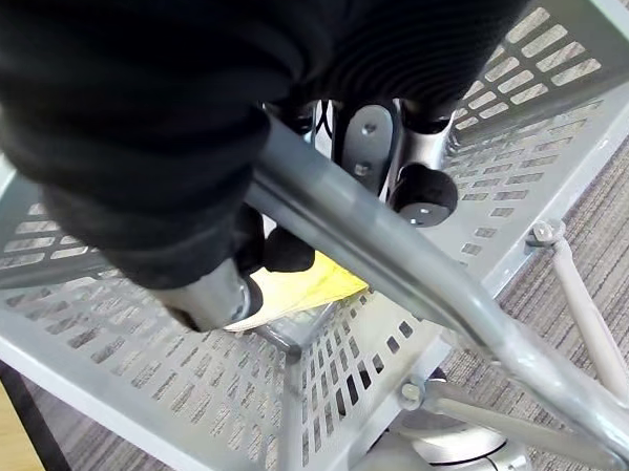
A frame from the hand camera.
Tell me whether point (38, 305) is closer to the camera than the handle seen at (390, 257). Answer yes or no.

No

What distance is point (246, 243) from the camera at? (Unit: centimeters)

Approximately 9.2 centimeters.

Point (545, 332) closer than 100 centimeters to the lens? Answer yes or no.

Yes

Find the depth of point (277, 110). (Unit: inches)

3.4 inches.

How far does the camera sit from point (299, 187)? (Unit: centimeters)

It's 7.5 centimeters away.

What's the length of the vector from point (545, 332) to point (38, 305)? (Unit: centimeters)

I get 75.0 centimeters.

